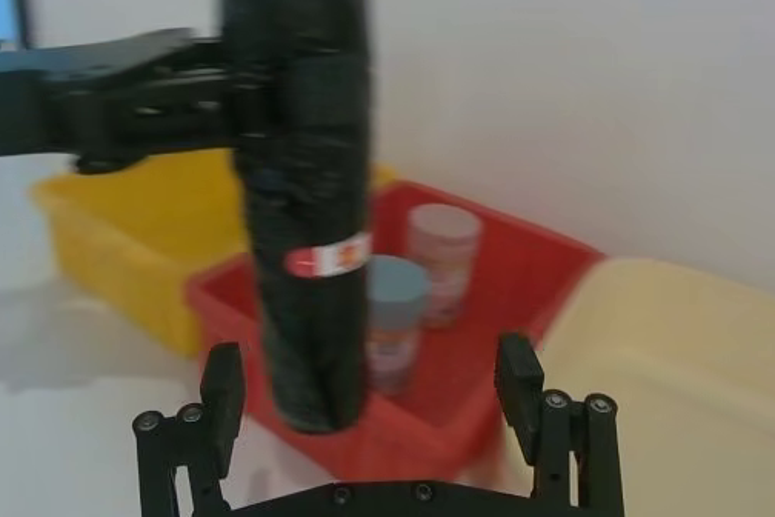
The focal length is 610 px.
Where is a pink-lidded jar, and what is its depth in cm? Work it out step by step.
Position in the image: (443, 231)
Edge pixels: (436, 327), (447, 204)
Apparent span = √((447 − 436)² + (327 − 204)²) = 123 px
True span ≈ 8.7 cm
Distance from the camera = focal length × true span / apparent span = 610 × 8.7 / 123 = 43.1 cm
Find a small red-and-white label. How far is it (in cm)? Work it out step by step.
Position in the image: (334, 259)
Edge pixels: (288, 269), (370, 248)
Apparent span = √((370 − 288)² + (269 − 248)²) = 85 px
True span ≈ 2.7 cm
Distance from the camera = focal length × true span / apparent span = 610 × 2.7 / 85 = 19.4 cm
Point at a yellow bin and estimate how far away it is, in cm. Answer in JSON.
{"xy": [128, 259], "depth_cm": 36.9}
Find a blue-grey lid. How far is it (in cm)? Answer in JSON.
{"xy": [399, 282], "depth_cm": 34.0}
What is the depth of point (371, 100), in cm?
16.7
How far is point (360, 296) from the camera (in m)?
0.194
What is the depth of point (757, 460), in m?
0.353
